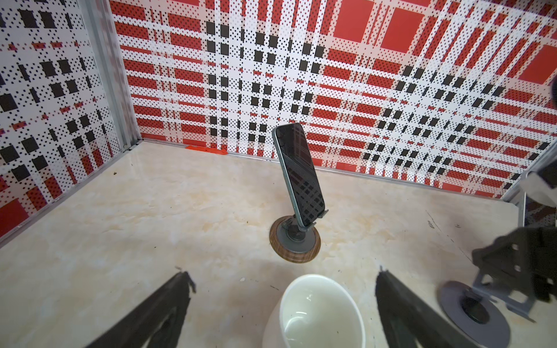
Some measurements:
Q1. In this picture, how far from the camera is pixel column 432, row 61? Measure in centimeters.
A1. approximately 47 cm

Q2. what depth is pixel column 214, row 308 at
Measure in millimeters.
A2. approximately 248 mm

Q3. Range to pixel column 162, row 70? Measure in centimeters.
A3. approximately 48 cm

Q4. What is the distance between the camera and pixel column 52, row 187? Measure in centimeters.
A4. approximately 38 cm

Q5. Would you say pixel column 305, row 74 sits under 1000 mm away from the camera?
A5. yes

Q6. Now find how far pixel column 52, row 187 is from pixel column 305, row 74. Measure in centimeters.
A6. approximately 58 cm

